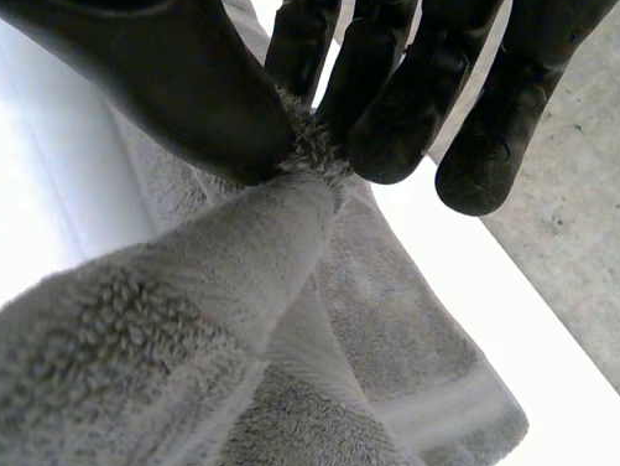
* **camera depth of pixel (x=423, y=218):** 0.553 m
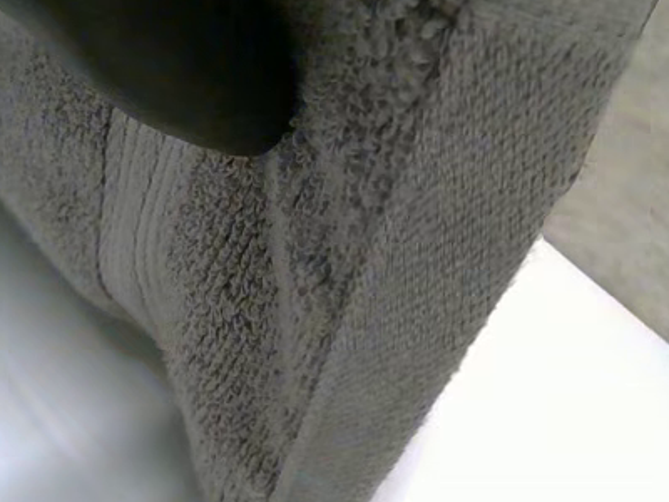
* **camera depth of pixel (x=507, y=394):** 0.365 m
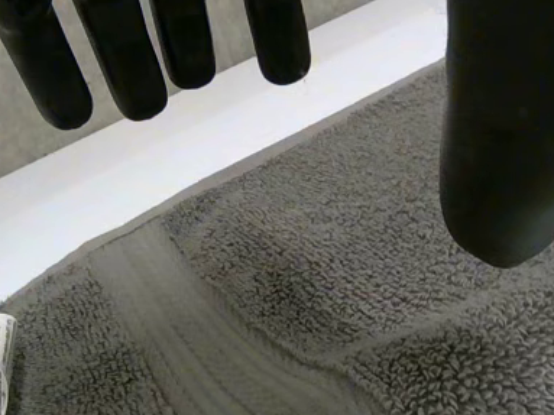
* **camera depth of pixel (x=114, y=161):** 0.502 m
